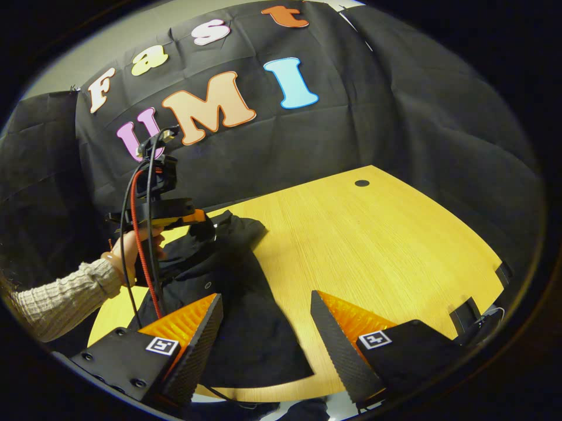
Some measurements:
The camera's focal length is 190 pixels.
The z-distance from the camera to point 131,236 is 201 mm.
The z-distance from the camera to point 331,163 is 810 mm.
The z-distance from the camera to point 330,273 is 340 mm.
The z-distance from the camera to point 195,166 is 803 mm.
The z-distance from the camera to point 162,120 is 681 mm.
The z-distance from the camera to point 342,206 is 550 mm.
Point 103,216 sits 802 mm from the camera.
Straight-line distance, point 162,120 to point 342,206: 866 mm.
